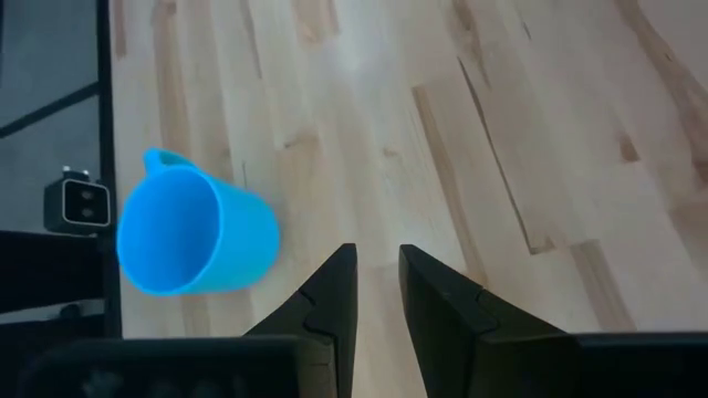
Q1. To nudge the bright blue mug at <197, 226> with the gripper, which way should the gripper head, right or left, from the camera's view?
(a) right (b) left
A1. (b) left

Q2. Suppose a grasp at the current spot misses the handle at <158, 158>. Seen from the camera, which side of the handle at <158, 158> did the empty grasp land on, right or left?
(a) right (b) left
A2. (a) right

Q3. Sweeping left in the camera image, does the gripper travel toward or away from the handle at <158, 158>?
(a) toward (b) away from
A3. (a) toward

